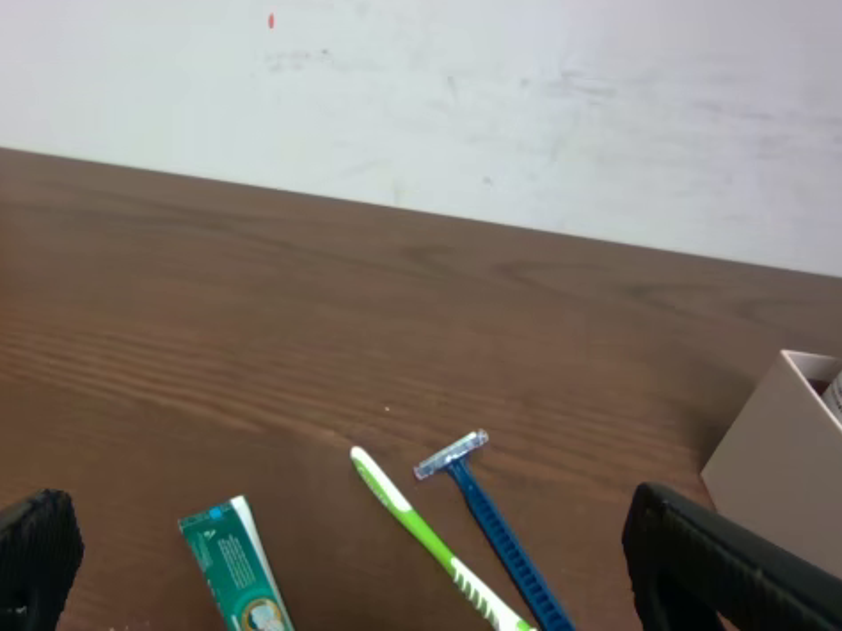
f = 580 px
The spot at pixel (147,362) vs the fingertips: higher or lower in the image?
Higher.
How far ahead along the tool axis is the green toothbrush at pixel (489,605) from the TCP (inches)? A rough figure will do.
4
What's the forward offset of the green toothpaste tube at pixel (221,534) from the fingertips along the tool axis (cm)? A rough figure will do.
12
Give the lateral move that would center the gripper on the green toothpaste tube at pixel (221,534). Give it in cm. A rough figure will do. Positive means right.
-5
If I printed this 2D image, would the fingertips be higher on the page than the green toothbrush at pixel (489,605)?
Yes.
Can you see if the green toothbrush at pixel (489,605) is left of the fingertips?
No.
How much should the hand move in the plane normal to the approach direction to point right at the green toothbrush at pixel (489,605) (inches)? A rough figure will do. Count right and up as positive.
3, -6
